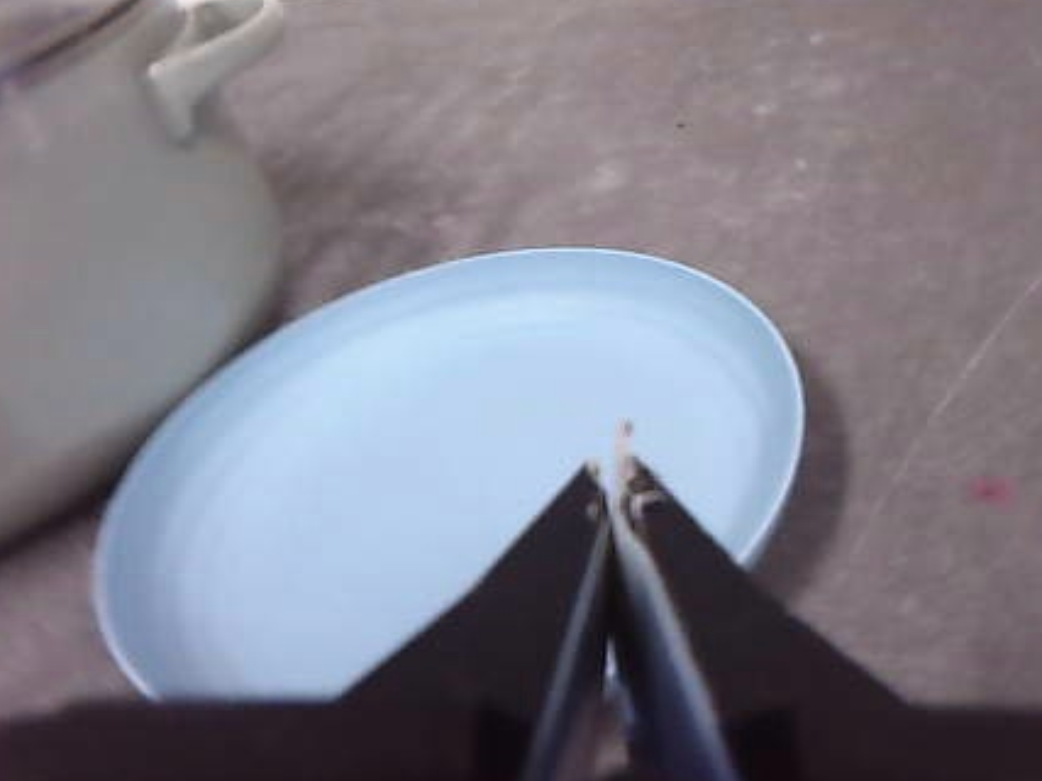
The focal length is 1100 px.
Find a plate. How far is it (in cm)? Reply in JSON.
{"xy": [333, 489], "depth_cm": 33.3}
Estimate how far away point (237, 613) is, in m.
0.30
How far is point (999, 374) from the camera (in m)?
0.33
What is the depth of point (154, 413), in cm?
34.6
